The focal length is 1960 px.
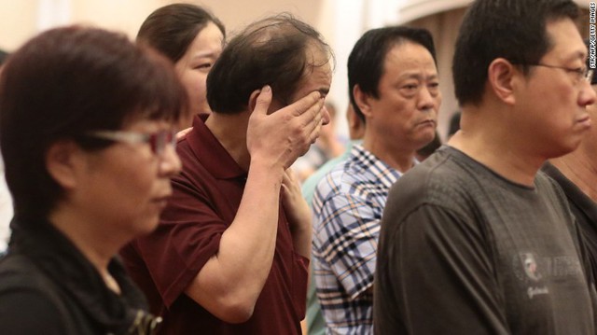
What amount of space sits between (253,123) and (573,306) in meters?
0.81

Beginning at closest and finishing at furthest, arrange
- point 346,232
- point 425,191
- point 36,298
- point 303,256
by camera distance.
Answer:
1. point 36,298
2. point 425,191
3. point 303,256
4. point 346,232

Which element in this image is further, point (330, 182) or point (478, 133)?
point (330, 182)

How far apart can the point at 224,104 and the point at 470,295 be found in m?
0.94

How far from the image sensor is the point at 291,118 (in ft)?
13.9

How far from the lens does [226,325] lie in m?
4.14

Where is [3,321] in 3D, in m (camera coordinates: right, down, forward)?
(-0.40, 0.21, 2.64)

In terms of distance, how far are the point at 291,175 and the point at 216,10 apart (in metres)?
8.83

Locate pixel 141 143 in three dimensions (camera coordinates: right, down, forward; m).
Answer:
(-0.23, -0.04, 2.86)

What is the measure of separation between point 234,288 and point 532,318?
1.98 feet

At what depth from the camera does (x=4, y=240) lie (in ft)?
18.8

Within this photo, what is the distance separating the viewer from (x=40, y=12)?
12422 millimetres

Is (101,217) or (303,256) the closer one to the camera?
(101,217)

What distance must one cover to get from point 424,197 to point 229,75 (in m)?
0.71

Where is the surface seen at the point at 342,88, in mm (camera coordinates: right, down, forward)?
(388, -695, 17156)

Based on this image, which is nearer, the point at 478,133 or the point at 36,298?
the point at 36,298

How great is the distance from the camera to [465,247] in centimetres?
377

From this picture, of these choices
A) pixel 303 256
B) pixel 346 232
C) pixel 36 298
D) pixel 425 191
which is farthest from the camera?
pixel 346 232

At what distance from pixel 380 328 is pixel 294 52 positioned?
660 millimetres

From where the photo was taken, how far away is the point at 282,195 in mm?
4723

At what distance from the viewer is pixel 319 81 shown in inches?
173

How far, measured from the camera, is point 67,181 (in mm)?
2799

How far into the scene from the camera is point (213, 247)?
13.1 ft
